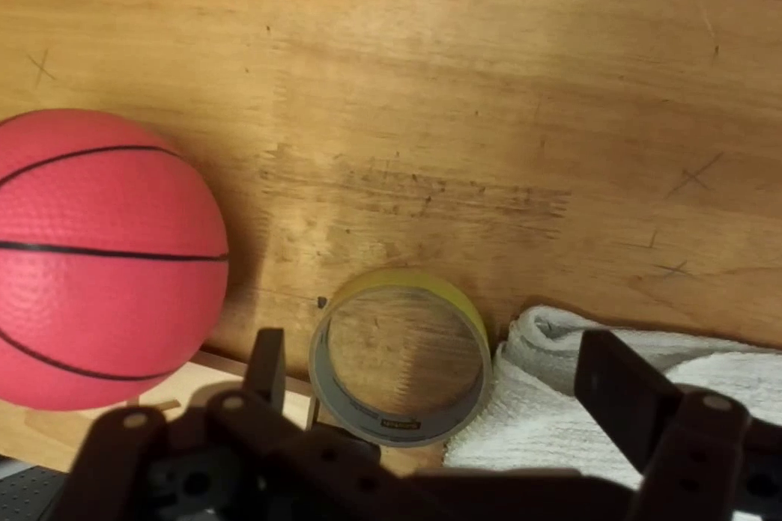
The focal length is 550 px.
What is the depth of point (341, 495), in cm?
8.2
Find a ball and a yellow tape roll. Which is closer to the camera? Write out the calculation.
Ball: at (65, 258), depth ≈ 17.0 cm
Yellow tape roll: at (402, 427), depth ≈ 26.6 cm
Depths: 17.0 < 26.6
Answer: ball
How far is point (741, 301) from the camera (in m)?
0.222
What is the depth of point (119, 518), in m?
0.083
